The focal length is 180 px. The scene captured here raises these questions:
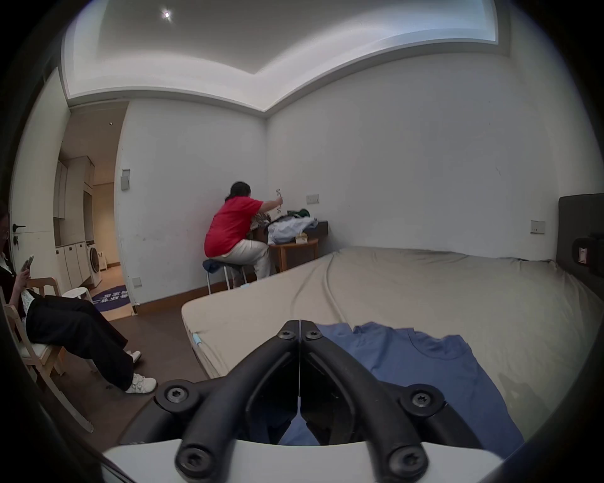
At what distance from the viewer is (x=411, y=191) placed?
1.235 meters

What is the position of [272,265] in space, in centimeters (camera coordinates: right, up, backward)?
(-27.5, -21.2, -164.5)

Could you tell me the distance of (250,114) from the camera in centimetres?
204.4

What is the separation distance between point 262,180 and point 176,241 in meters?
1.356

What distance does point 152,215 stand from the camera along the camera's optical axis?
134.4cm

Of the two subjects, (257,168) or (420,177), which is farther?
(257,168)

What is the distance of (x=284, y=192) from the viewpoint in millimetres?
2194

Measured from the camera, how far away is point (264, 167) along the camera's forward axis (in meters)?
2.309

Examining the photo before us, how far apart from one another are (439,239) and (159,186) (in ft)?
8.467

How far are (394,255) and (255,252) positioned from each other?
114.0 cm

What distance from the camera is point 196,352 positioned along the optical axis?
1.299 ft

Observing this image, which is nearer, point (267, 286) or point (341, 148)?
point (267, 286)

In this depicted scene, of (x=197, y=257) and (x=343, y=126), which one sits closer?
(x=343, y=126)

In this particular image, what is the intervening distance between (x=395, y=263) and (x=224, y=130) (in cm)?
233.1

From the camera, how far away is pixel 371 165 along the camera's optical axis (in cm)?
143.0

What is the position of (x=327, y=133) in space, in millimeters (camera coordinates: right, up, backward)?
(260, 1151, -1655)

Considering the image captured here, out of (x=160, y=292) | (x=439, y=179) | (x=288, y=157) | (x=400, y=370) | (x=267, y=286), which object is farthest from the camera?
(x=288, y=157)

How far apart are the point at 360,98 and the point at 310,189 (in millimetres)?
1134

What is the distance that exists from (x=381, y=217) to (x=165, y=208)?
2.067 metres

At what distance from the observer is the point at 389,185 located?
135.3 cm

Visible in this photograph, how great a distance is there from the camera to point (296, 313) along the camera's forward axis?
0.576 meters

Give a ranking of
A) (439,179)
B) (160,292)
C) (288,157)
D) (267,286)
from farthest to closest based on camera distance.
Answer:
(288,157) > (160,292) > (439,179) > (267,286)

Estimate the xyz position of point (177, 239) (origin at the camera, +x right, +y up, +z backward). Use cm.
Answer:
(-129.0, 3.5, -156.5)
